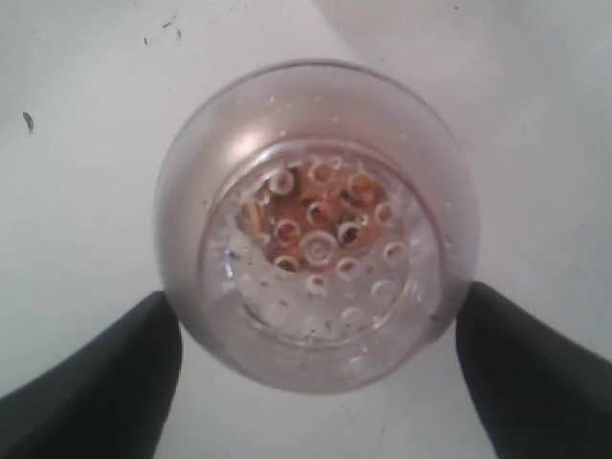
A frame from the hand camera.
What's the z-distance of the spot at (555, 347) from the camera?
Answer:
Somewhere near 8.5 cm.
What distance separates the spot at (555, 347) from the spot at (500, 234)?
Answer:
21.6 cm
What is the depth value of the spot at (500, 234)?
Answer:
28.7 cm or so.
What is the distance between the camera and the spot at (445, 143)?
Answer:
28.1 cm or so.
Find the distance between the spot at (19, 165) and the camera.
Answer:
Somewhere near 28.6 cm.
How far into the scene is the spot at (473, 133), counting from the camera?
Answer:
The camera is 28.1 cm from the spot at (473, 133).
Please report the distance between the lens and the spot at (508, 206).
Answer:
About 28.5 cm.
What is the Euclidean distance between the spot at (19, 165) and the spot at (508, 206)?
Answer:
My estimate is 29.5 cm.
